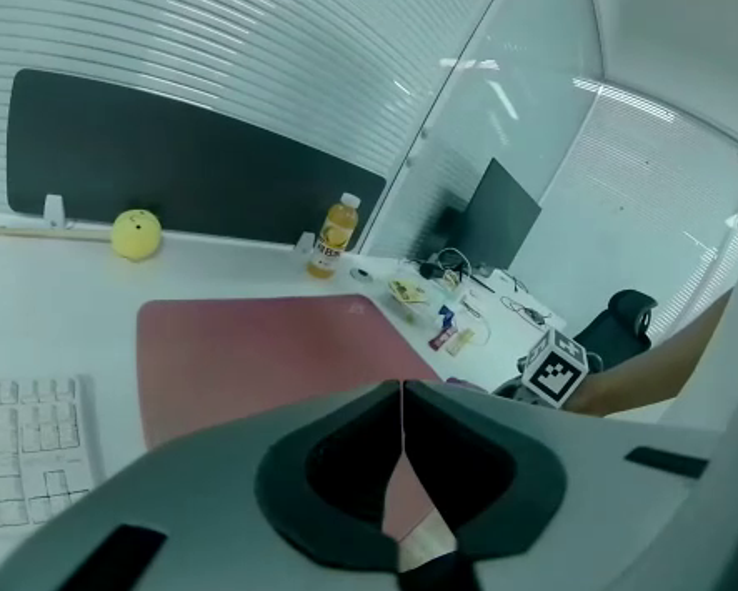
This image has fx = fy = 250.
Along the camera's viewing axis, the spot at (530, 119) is 768 millimeters out.
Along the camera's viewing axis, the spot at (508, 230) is 904 millimeters out.
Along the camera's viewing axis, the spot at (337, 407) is 89 millimeters out.
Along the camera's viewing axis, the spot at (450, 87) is 520 millimeters out.
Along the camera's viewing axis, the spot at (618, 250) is 1009 millimeters out.
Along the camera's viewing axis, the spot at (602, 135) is 954 millimeters out.
